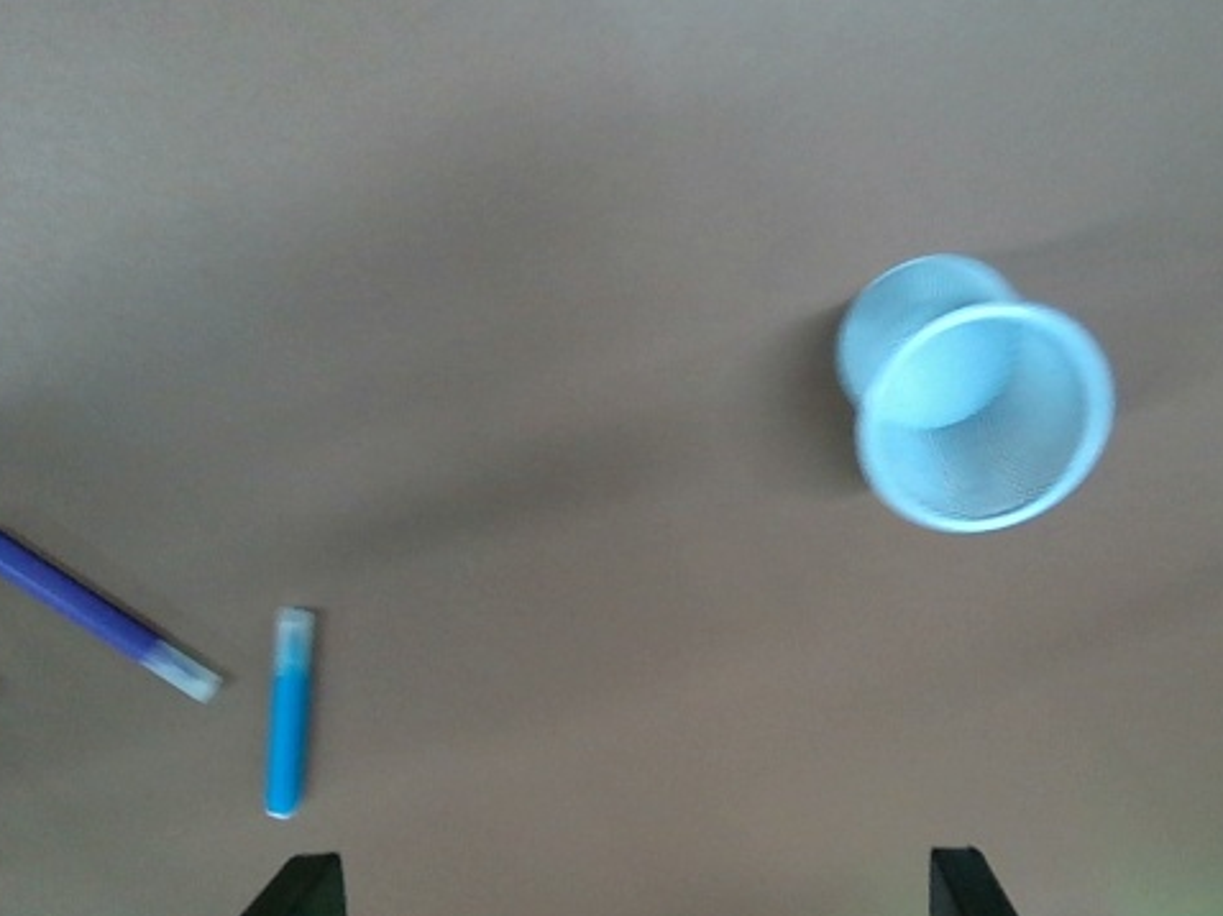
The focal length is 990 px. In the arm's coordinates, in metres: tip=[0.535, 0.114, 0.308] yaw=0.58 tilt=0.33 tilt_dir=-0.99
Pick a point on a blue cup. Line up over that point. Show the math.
Blue cup: pixel (981, 390)
Where the gripper would land: (671, 339)
Offset right in the image: about 0.140 m
Offset up in the image: about -0.022 m
Image right, in the arm's axes = (cos(yaw), sin(yaw)) = (cos(0.58), sin(0.58)) = (0.836, 0.548)
Image up, in the arm's axes = (-sin(yaw), cos(yaw)) = (-0.548, 0.836)
Move = offset right * image right + offset up * image up = 0.140 * (0.836, 0.548) + (-0.022) * (-0.548, 0.836) = (0.129, 0.058) m
Goal = tip + move = (0.535, 0.114) + (0.129, 0.058) = (0.664, 0.172) m
Distance to move = sqrt(0.129^2 + 0.058^2) = 0.141 m
Already lined up (within 0.02 m)? 0.141 >= 0.02, so no
